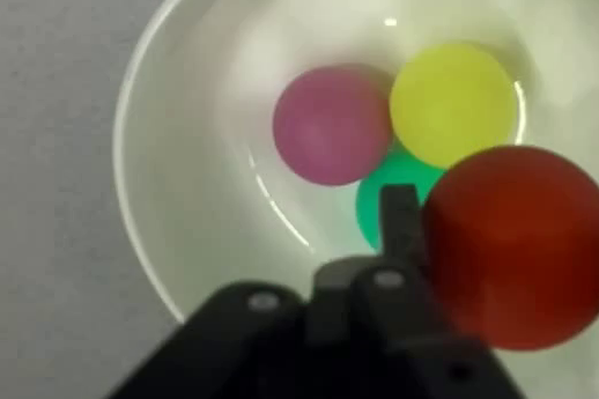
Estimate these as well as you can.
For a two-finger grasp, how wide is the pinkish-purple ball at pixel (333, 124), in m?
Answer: 0.038 m.
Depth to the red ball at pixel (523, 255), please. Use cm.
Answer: 15.0 cm.
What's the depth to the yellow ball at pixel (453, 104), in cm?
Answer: 26.2 cm.
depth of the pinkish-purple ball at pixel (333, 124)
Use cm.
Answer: 26.6 cm.
